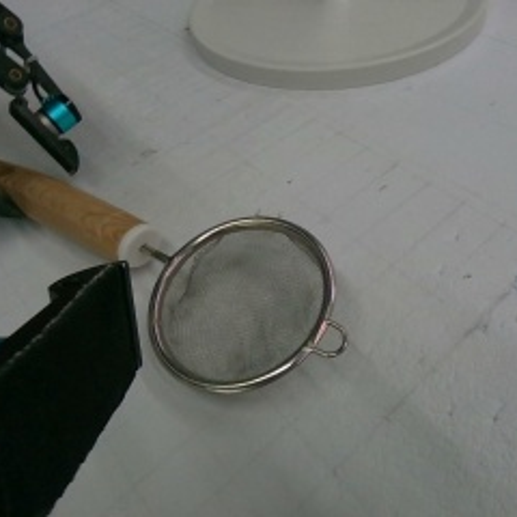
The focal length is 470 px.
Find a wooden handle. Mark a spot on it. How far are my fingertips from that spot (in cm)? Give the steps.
Where the fingertips would meet: at (344, 285), depth ≈ 11.2 cm
Wooden handle: at (91, 220), depth ≈ 19.1 cm
Ahead = object depth - fingertip depth = 19.1 - 11.2 = 7.9 cm
Right of the fingertips ≈ -9.7 cm
Down from the fingertips ≈ -2.2 cm
Distance = √(ahead² + right² + down²) = √(7.9² + (-9.7)² + (-2.2)²) = 12.7 cm
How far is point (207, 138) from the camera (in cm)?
25.2
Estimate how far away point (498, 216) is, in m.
0.196
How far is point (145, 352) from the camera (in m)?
0.171
